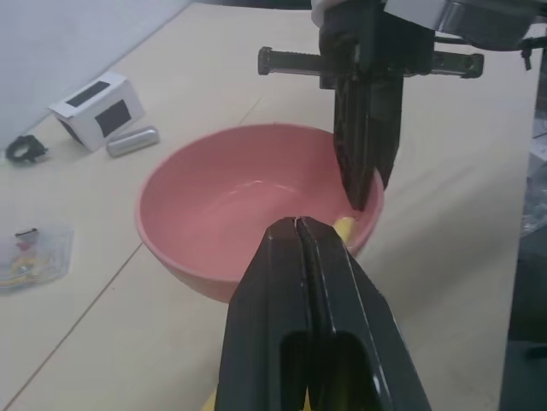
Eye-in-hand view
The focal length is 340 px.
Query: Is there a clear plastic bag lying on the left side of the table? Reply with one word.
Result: Yes
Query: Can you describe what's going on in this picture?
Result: Two dark robot grippers are near a pink bowl on a pale tabletop, one in the foreground and the other reaching down at the bowl's rim. Behind and to the left are a white box with dark panels, a silver cylinder, a small black item and a clear plastic bag with small things in it.
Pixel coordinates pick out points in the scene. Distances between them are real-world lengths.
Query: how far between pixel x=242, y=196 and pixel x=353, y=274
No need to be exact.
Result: Around 17 cm
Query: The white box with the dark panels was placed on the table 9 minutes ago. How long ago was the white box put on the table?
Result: The white box was put there 9 minutes ago.
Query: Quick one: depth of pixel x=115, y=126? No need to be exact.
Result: Around 55 cm
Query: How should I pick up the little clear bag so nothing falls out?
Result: Pinch it gently, keeping the opening closed.
